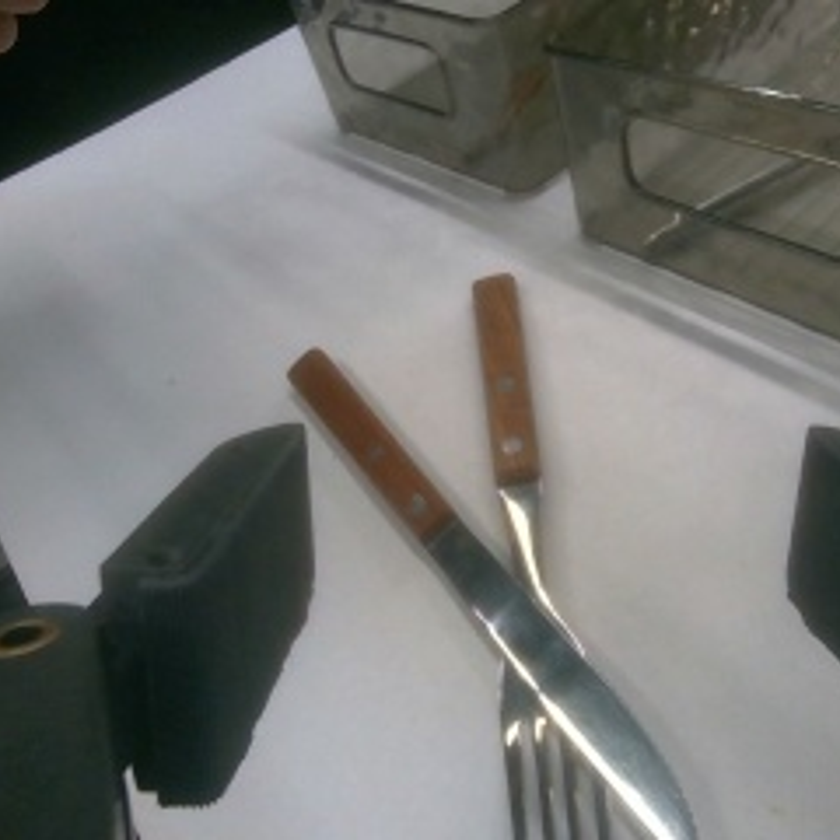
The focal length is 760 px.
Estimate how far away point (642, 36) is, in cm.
28.0
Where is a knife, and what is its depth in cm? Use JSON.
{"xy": [582, 708], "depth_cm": 17.9}
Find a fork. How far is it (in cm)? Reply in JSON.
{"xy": [561, 796], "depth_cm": 17.1}
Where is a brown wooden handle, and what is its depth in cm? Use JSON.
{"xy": [362, 432], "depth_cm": 24.5}
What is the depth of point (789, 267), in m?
0.23
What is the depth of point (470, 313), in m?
0.29
